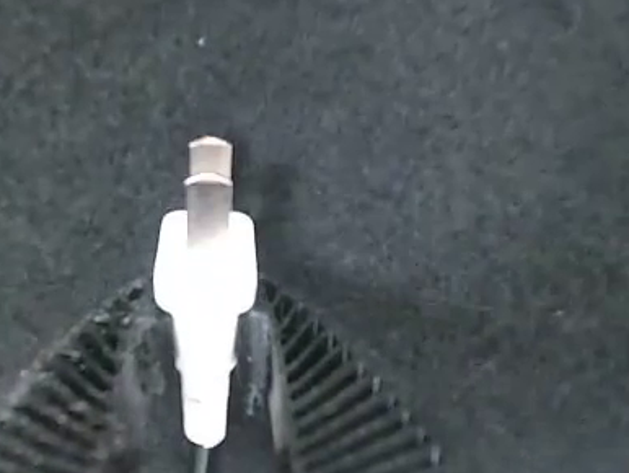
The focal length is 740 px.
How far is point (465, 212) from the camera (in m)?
0.118
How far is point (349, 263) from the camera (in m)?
0.121
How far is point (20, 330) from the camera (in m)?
0.124
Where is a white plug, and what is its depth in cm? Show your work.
Pixel: (206, 269)
Opposite edges: (155, 292), (256, 292)
Apparent size = 256 − 155 = 101 px
True size ≈ 1.5 cm
Depth = focal length × true size ÷ apparent size = 740 × 1.5 ÷ 101 = 11.0 cm
